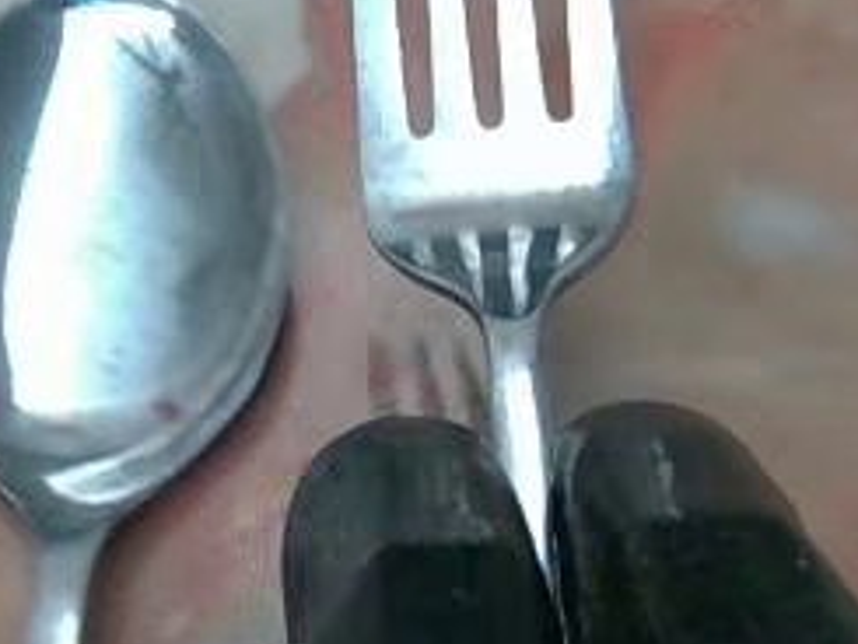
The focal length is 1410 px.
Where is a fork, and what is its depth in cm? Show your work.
Pixel: (502, 211)
Edge pixels: (360, 155), (629, 137)
Size in pixels = √((629 - 360)² + (155 - 137)²) = 270 px
Real size ≈ 2.5 cm
Distance from the camera = focal length × real size / size in pixels = 1410 × 2.5 / 270 = 13.1 cm
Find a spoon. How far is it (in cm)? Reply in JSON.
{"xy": [89, 215], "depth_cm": 13.7}
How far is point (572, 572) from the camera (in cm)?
8.8
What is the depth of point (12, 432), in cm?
13.5
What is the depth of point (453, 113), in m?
0.13
